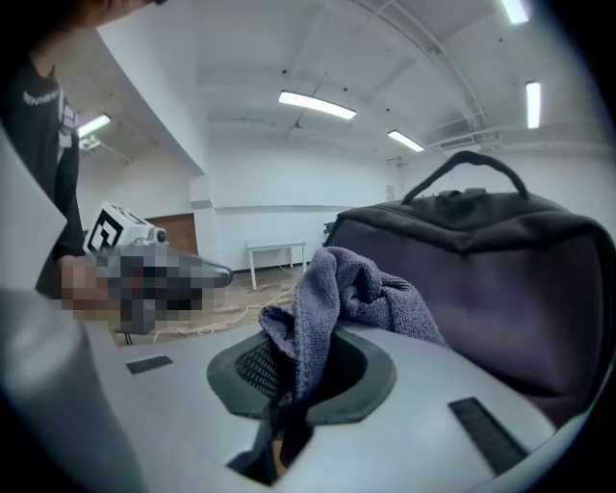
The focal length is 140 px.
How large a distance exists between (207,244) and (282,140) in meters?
2.838

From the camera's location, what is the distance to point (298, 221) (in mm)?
3418

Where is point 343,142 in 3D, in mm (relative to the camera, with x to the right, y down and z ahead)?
(994, -2668, 3284)

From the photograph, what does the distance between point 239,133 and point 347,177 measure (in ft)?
9.390

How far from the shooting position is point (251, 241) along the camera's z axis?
3124 millimetres

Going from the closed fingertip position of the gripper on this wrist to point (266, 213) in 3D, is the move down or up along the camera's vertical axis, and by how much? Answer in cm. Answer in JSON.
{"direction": "up", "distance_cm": 74.0}

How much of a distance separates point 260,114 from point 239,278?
3.386 meters

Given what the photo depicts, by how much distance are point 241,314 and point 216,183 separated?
2570 mm

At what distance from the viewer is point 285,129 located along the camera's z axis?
270.7 cm

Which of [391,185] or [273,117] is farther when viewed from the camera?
[391,185]

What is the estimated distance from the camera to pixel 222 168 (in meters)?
2.604

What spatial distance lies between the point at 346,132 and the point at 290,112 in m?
1.479

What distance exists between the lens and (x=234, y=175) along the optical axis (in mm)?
2722

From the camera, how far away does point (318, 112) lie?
2348mm

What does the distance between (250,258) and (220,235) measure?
1151 millimetres

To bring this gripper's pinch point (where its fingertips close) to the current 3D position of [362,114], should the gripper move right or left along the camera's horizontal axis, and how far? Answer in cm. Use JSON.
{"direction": "right", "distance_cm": 121.4}

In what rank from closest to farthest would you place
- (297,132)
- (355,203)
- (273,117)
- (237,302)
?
(237,302), (273,117), (297,132), (355,203)

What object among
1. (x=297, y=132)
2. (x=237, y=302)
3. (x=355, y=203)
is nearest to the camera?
(x=237, y=302)

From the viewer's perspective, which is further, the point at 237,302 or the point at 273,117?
the point at 273,117

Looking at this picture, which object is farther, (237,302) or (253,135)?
(253,135)

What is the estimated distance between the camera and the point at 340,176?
139.93 inches

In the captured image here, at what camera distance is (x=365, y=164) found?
3.765 m

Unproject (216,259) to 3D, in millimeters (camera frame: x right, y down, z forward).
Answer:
(-1910, 328, 2846)

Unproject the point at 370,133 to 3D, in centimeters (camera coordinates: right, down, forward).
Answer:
(161.4, -275.3, 292.4)

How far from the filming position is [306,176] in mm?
3262

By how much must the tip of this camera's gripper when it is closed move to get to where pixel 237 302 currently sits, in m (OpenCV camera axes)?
(-0.989, 0.809, 1.843)

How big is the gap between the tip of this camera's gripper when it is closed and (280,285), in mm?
2596
